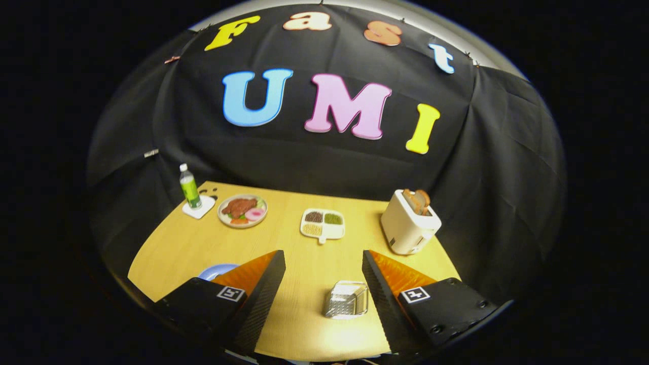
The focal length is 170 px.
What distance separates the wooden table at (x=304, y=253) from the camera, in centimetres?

47.8 cm

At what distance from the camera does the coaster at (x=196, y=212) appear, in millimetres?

529 mm

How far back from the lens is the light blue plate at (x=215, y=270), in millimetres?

313 mm

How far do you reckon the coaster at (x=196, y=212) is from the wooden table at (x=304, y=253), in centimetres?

49.1 cm

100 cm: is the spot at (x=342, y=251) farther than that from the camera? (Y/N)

N

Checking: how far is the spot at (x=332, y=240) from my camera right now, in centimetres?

55.2 cm

